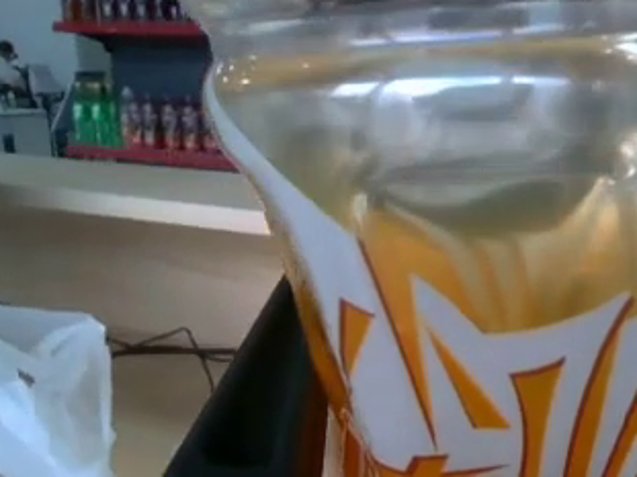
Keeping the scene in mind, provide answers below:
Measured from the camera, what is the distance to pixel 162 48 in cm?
248.9

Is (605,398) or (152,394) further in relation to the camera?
(152,394)

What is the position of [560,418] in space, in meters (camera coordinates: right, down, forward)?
(0.029, 0.022, 0.077)

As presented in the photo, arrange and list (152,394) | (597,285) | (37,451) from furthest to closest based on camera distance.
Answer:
1. (152,394)
2. (37,451)
3. (597,285)

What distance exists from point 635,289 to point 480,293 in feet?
0.06

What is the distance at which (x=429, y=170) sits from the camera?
0.255 ft

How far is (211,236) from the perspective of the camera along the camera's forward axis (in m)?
0.66

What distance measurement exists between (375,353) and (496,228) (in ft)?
0.07

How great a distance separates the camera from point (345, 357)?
8.2 centimetres

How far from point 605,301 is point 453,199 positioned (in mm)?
22

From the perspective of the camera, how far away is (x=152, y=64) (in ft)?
8.30

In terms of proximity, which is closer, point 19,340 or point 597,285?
point 597,285

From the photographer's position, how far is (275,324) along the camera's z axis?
0.10 m

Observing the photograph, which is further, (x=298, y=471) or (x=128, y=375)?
(x=128, y=375)

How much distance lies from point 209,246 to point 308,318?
0.59 meters

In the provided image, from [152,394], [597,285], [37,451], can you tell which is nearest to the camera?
[597,285]

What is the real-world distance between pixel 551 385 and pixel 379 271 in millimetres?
25

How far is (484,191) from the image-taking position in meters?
0.08

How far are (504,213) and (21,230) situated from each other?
0.78 m

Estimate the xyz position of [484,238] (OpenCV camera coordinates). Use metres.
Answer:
(0.019, 0.000, 0.076)

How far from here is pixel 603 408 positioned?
3.05 inches

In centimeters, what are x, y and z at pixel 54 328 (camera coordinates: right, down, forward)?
(-16.3, 5.8, 44.7)

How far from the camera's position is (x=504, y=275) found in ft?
0.25
